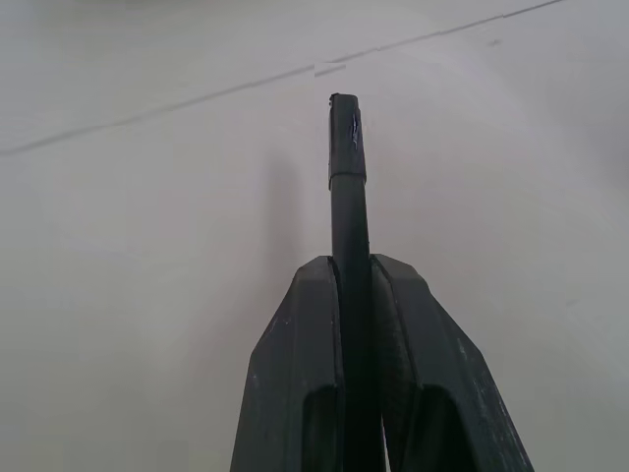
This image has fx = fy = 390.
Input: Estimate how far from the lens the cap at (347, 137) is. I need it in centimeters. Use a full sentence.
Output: The estimated depth of the cap at (347, 137) from the camera is 11.0 cm.
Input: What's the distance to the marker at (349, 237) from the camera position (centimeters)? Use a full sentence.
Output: From the lens, the marker at (349, 237) is about 9.3 cm away.
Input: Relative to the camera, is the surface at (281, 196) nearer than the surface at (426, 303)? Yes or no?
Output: no
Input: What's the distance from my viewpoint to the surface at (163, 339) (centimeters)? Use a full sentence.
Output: The camera is separated from the surface at (163, 339) by 11.5 cm.
